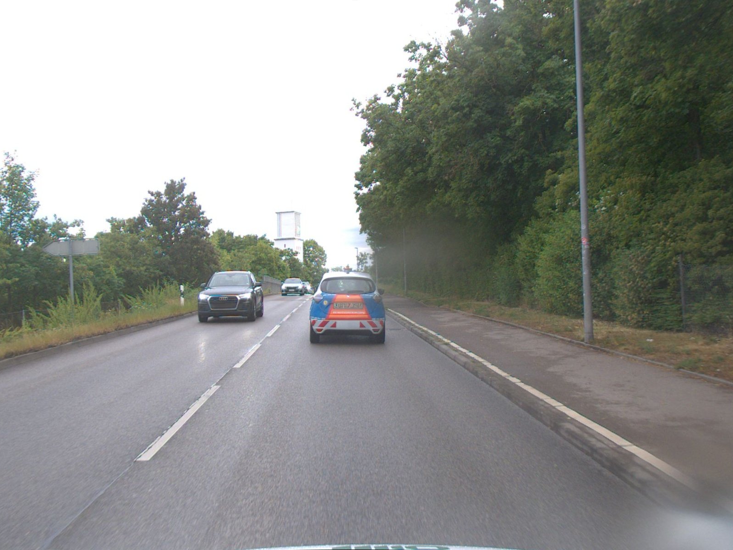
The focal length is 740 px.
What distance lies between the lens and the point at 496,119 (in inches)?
997

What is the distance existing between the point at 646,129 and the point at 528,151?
8852 millimetres

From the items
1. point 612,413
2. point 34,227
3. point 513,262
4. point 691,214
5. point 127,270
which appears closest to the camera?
point 612,413

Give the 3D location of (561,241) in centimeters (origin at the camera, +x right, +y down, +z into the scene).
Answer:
(508, -82, 1938)

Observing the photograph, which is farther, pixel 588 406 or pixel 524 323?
pixel 524 323

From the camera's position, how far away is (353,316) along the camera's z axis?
15.6 m

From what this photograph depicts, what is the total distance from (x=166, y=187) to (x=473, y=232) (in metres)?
16.4

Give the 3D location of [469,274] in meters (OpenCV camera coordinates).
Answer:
(4.85, -0.02, 35.04)

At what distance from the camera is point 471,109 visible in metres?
25.4

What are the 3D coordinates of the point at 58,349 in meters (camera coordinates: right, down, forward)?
(-6.03, 1.39, 14.37)

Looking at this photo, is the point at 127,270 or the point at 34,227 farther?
the point at 127,270

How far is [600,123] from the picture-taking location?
1803cm

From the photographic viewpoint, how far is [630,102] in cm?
1597

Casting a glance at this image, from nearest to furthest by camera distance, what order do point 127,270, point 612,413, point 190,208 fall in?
point 612,413 → point 127,270 → point 190,208

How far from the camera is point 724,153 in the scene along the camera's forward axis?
1548cm

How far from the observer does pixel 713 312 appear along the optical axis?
42.4ft

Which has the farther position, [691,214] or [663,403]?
[691,214]

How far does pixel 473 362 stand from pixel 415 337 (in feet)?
20.3

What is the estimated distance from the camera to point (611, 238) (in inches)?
693

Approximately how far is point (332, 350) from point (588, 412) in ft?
27.5

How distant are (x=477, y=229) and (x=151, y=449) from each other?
1294 inches

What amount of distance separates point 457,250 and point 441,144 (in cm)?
1354

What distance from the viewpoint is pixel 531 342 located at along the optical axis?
14.6 metres
